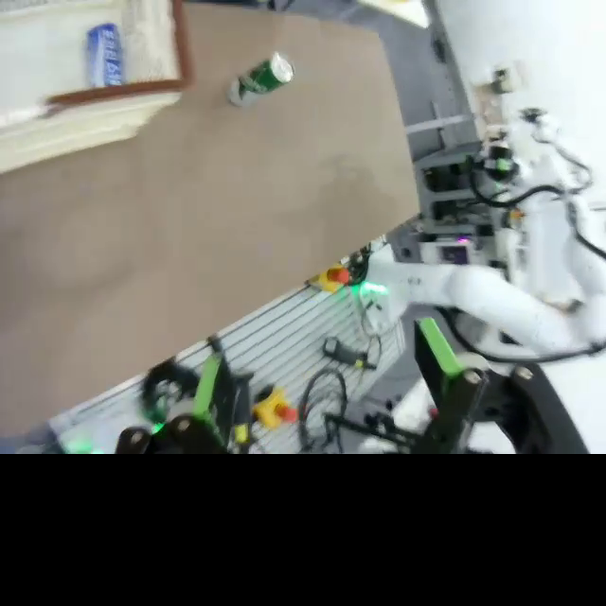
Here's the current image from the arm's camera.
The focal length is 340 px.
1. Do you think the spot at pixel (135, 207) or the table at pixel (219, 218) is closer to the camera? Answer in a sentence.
In the depth comparison of the spot at pixel (135, 207) and the table at pixel (219, 218), the closer one is the spot at pixel (135, 207).
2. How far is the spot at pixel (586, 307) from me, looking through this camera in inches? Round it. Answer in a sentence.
The distance from the camera to the spot at pixel (586, 307) comes out to 24 inches.
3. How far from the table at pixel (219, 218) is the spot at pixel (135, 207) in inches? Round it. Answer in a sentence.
Measured in 3D, the distance from the spot at pixel (135, 207) to the table at pixel (219, 218) is 6 inches.
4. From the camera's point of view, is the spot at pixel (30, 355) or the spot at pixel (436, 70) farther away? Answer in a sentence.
Comparing how far the spot at pixel (436, 70) and the spot at pixel (30, 355) are from the camera, the farther is the spot at pixel (436, 70).
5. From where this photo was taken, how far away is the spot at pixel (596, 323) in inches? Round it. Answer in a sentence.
From the lens, the spot at pixel (596, 323) is about 22 inches away.
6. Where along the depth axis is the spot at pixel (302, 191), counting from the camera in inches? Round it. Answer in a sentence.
The spot at pixel (302, 191) appears at a camera distance of 28 inches.
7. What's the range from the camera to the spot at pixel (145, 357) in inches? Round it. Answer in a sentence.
From the lens, the spot at pixel (145, 357) is about 19 inches away.
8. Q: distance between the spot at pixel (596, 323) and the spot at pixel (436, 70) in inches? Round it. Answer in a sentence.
The vector from the spot at pixel (596, 323) to the spot at pixel (436, 70) has a length of 153 inches.
